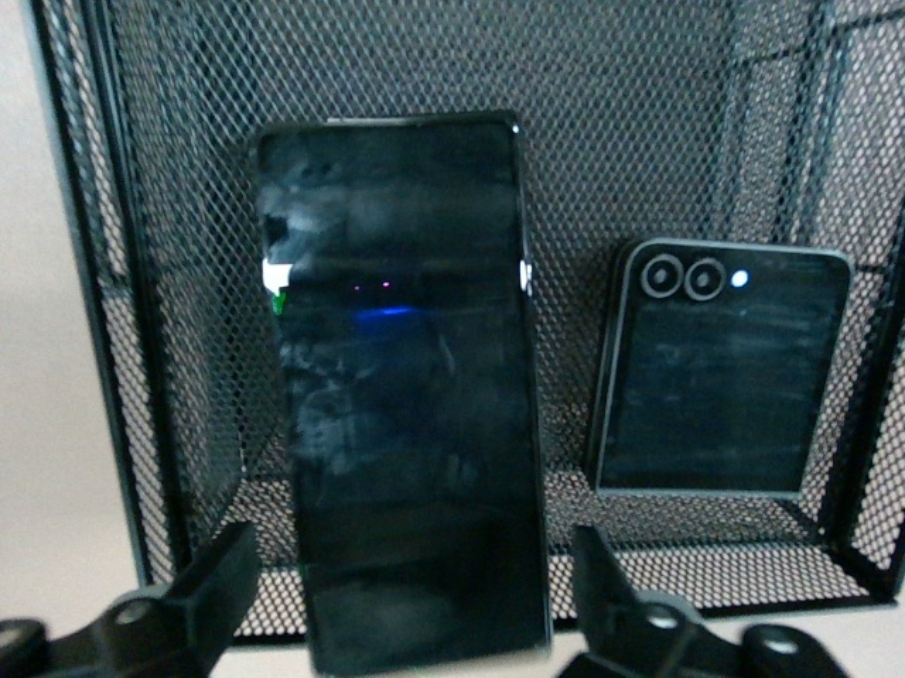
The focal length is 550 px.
<question>Give me the in-plane correction for aiming the gripper at the phone seen at (721,332).
1) left 9.3 centimetres; up 6.1 centimetres 2) right 9.3 centimetres; up 6.1 centimetres 3) left 9.3 centimetres; down 6.1 centimetres 4) right 9.3 centimetres; down 6.1 centimetres</question>
<answer>2</answer>
<question>How far into the scene is the phone seen at (721,332), counting from the camera?
1) 28.8 centimetres 2) 16.9 centimetres 3) 49.0 centimetres 4) 83.4 centimetres</question>
<answer>2</answer>
